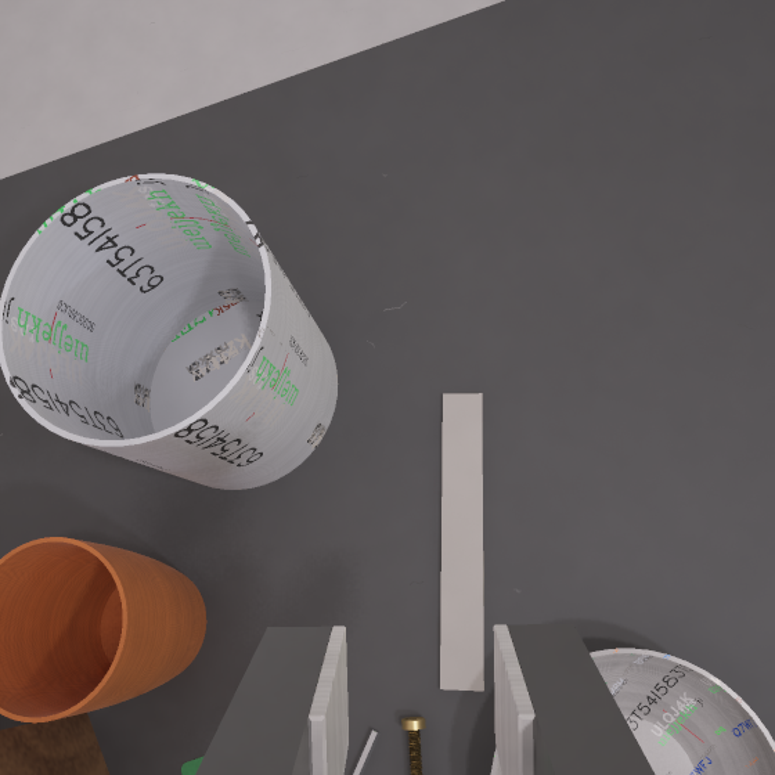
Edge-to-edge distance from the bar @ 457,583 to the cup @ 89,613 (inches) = 4.7
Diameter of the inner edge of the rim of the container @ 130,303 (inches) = 4.5
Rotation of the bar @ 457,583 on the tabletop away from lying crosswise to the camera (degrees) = 88
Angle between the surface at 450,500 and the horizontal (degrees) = 0
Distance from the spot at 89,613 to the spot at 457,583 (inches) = 7.5
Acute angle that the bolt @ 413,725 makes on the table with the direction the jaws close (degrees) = 88
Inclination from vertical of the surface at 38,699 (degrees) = 1
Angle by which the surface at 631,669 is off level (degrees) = 47
